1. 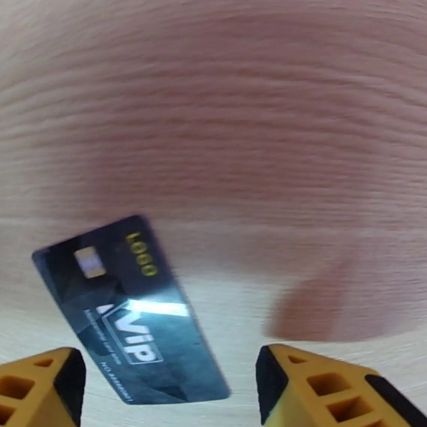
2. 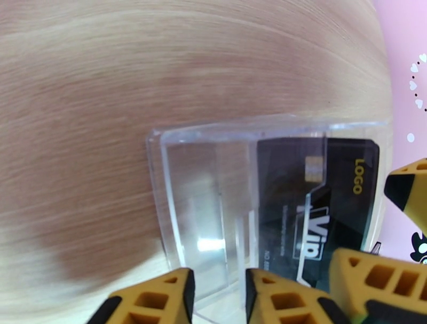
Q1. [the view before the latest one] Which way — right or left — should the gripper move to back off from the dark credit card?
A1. right

